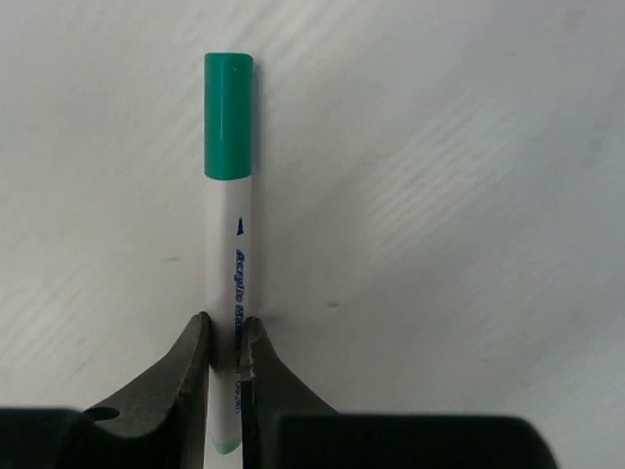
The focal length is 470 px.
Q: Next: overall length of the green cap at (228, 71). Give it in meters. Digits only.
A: 0.031
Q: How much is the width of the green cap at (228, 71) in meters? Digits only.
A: 0.012
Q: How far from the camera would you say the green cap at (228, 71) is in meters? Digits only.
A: 0.116
